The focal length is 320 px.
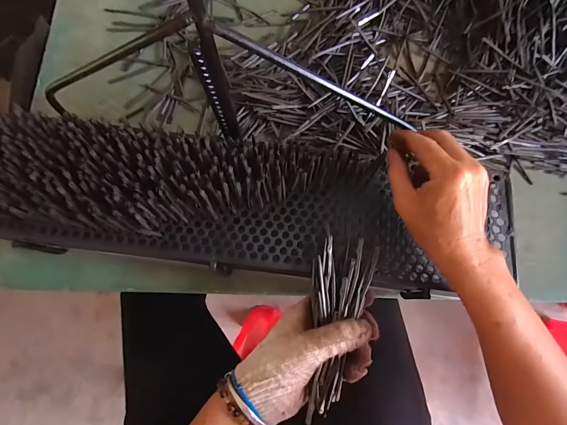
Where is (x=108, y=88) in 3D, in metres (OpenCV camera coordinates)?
(-0.261, -0.185, 0.483)

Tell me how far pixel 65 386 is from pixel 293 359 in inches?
39.37

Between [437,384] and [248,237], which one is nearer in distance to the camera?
[248,237]

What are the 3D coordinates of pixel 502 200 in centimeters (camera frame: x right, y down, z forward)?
(24.1, -1.3, 34.2)

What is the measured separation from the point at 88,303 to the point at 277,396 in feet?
3.20

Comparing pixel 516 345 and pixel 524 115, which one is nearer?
pixel 516 345

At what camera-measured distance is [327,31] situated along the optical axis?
0.49 meters

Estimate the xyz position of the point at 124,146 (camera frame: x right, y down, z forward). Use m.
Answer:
(-0.161, -0.067, 0.329)

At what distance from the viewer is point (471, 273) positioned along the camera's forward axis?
25.3cm

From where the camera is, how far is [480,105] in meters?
0.45

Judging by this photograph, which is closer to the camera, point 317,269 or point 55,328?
point 317,269

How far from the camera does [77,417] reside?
90.9 centimetres

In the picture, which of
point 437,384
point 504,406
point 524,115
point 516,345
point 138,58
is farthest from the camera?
point 437,384

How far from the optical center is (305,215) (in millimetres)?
340

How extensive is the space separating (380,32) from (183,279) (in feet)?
1.51

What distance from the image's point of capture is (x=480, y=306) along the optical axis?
10.03 inches

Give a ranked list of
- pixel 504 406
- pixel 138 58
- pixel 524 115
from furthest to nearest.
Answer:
pixel 138 58, pixel 524 115, pixel 504 406

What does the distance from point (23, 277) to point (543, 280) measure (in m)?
0.66

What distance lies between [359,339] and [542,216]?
13.77 inches

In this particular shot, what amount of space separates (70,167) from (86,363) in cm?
86.4

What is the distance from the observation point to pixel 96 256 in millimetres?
411

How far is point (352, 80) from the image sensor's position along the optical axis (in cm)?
44.4

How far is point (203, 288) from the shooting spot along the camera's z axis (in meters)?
0.40
